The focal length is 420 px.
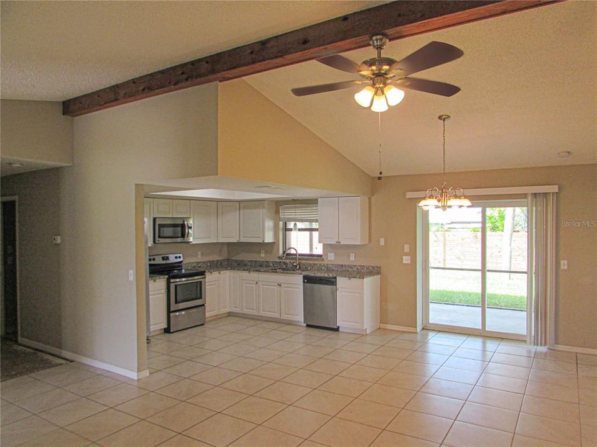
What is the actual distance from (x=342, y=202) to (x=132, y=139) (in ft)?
10.9

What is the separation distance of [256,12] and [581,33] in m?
2.22

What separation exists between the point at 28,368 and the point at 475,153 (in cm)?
580

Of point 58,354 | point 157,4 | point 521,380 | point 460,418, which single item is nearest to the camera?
point 157,4

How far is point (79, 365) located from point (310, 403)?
2.81 metres

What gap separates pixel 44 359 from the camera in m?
4.97

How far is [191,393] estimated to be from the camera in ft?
13.2

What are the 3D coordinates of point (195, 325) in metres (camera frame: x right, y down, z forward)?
(-1.61, 1.60, 6.53)

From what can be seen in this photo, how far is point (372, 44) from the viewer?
264 cm

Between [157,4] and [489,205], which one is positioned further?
[489,205]

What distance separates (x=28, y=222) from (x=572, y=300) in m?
7.01

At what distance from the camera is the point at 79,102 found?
448 cm

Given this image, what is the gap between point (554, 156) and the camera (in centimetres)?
499

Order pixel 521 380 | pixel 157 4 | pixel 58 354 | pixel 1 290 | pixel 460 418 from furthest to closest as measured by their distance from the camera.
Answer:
pixel 1 290, pixel 58 354, pixel 521 380, pixel 460 418, pixel 157 4

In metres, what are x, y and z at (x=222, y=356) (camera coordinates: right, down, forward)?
(-0.93, 1.63, 5.12)

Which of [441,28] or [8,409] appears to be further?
[8,409]

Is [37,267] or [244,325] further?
[244,325]

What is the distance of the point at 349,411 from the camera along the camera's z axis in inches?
142

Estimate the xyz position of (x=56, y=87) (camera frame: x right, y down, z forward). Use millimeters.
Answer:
(-2288, -1293, 3945)

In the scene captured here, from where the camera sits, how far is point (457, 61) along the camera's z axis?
3283 millimetres

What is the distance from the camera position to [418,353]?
519 centimetres

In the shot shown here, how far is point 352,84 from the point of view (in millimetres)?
2451

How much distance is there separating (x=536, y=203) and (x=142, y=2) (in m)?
5.10
